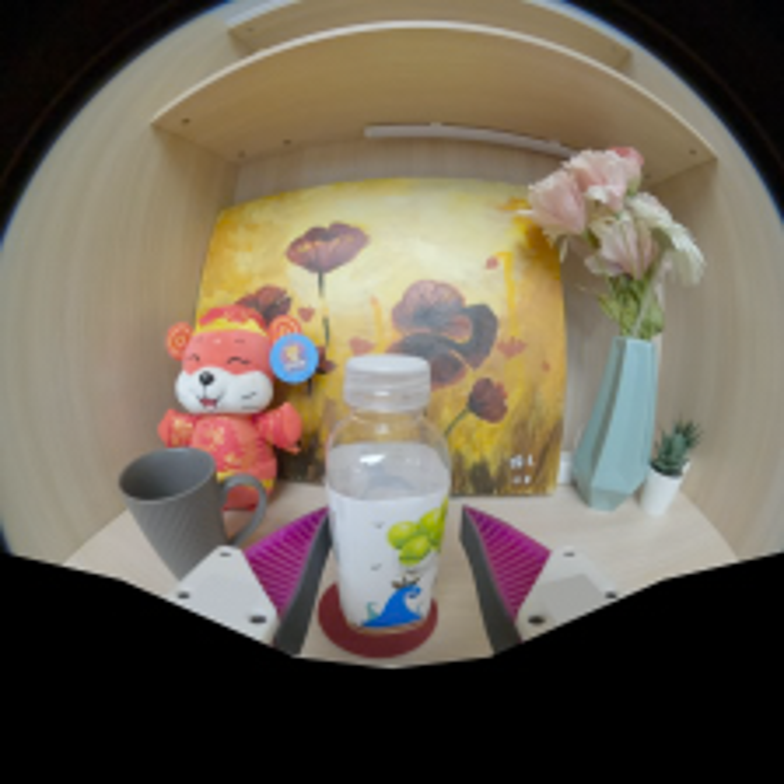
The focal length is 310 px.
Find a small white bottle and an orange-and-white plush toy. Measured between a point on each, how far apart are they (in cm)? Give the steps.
Small white bottle: at (386, 467), depth ~ 12.6 cm
Orange-and-white plush toy: at (225, 386), depth ~ 26.1 cm
Difference across the image ~ 16.0 cm
Depth difference = 26.1 - 12.6 = 13.5 cm
Distance = sqrt(difference across the image**2 + depth difference**2) = sqrt(16.0**2 + 13.5**2) = 20.9 cm
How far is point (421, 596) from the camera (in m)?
0.152
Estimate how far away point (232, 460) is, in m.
0.272
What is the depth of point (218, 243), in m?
0.372
